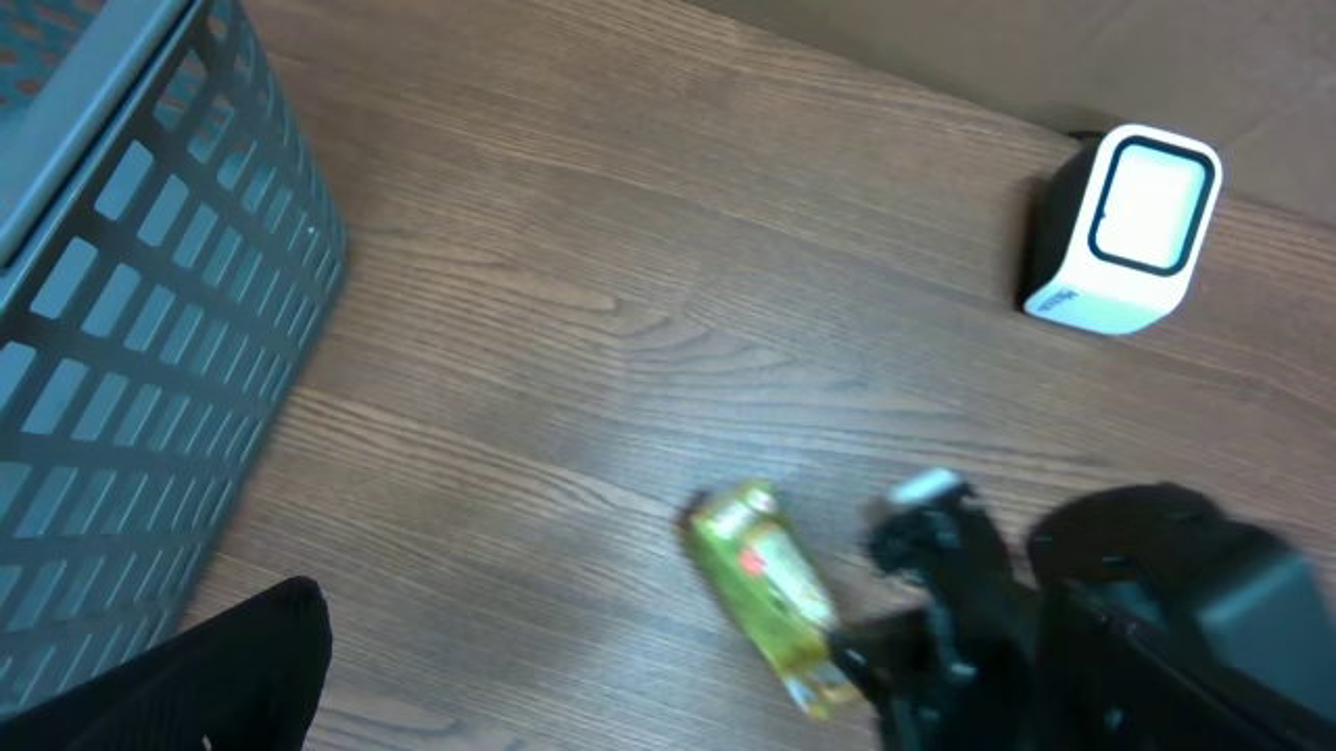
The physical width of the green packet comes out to 57 millimetres.
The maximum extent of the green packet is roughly 136 millimetres.
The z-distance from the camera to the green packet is 403 millimetres.
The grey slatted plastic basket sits 256 millimetres from the camera.
